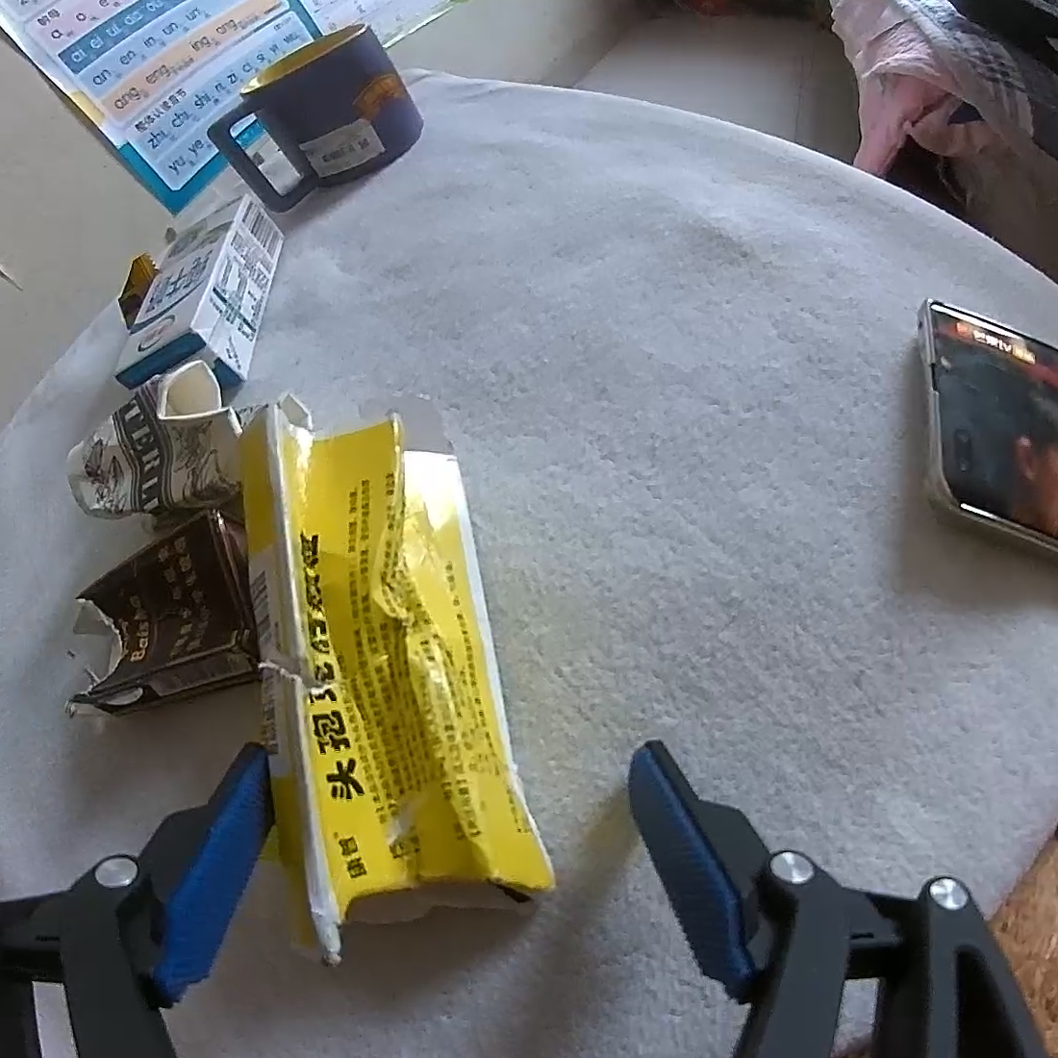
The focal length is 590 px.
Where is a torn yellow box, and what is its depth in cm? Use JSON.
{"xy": [397, 794], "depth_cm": 10.5}
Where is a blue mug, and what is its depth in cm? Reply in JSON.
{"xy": [339, 109], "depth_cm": 23.2}
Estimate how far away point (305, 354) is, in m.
0.217
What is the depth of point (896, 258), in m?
0.136
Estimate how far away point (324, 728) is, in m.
0.106
